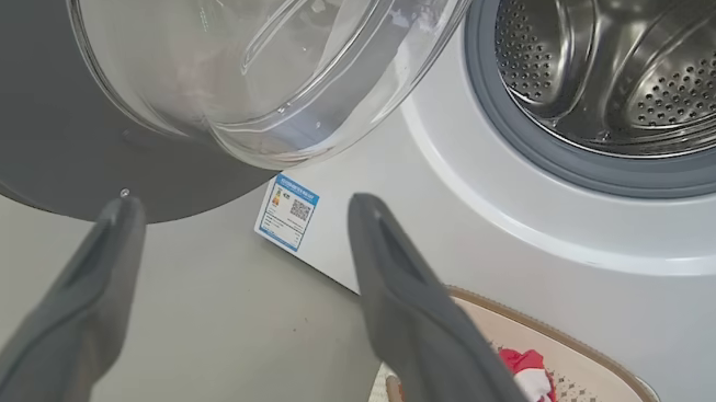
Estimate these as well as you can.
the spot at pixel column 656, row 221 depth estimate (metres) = 0.633
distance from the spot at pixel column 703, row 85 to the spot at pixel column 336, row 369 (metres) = 0.496
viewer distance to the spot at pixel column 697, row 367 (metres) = 0.658
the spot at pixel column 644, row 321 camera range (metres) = 0.664
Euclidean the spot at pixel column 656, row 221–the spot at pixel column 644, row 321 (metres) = 0.115
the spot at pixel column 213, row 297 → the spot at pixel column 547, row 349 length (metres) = 0.407
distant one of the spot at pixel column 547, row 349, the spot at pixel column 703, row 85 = spot at pixel column 547, row 349
